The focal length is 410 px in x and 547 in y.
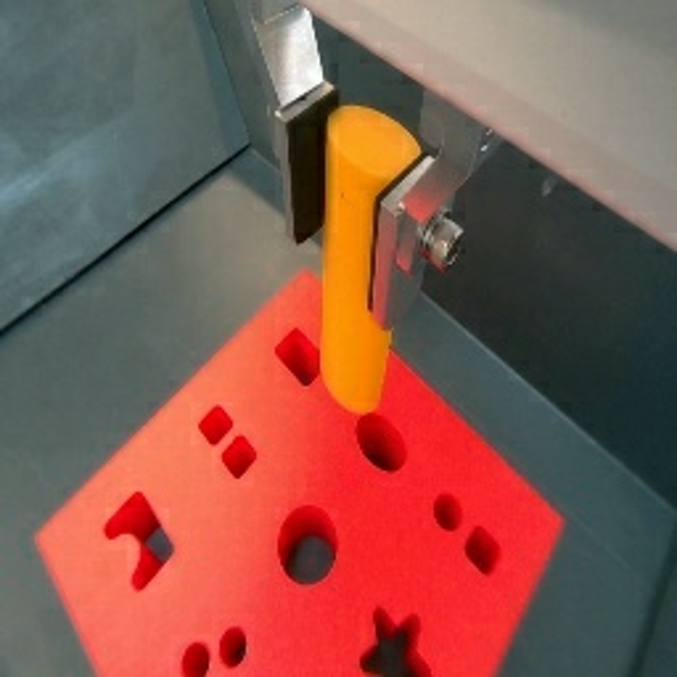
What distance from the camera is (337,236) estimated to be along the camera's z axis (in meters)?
0.146

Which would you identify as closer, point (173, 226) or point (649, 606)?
point (649, 606)

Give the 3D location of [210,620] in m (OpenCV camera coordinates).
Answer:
(-0.067, 0.118, 0.228)

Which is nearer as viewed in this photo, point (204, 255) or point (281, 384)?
point (281, 384)

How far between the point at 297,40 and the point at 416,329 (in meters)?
0.272

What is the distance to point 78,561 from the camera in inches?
9.47

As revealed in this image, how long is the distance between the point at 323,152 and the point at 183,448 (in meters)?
0.191

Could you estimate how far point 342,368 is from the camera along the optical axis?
0.185 meters

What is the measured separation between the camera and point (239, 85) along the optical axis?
472 mm

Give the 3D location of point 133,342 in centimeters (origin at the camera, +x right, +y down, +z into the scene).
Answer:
(-17.8, 0.3, 37.0)

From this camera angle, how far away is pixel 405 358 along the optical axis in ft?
1.194

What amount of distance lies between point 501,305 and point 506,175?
0.267 feet

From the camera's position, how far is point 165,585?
0.236m

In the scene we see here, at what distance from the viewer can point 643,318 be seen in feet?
0.910

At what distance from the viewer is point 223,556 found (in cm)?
24.3

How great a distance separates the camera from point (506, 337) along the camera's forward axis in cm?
35.3

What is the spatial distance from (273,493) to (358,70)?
0.911 ft

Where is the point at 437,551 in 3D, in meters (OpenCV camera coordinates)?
(0.064, 0.096, 0.246)

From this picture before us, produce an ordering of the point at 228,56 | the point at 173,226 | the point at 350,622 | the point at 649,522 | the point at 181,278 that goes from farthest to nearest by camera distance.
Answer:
the point at 228,56 > the point at 173,226 > the point at 181,278 > the point at 649,522 > the point at 350,622

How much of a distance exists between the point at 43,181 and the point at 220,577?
0.334 meters

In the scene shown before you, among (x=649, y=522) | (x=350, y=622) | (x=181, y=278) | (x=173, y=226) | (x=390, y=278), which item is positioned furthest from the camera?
(x=173, y=226)

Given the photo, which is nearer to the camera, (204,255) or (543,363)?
(543,363)

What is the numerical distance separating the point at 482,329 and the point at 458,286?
35 mm
